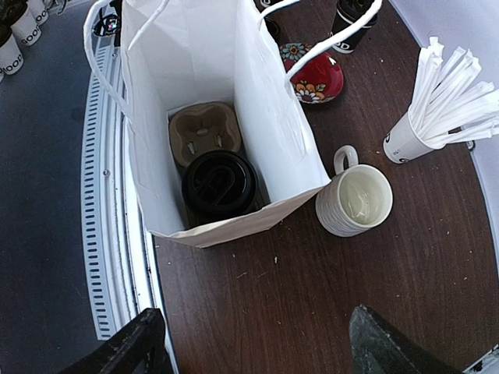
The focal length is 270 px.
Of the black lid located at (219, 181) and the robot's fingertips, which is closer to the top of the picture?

The black lid located at (219, 181)

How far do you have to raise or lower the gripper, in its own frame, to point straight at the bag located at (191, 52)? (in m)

Up 0.117 m

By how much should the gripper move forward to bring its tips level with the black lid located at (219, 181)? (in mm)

209 mm

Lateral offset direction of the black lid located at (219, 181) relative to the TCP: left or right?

Left

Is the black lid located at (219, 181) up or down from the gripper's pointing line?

Down

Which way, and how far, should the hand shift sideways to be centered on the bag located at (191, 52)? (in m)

Left 0.074 m

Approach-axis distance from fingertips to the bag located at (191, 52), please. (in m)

0.249 m

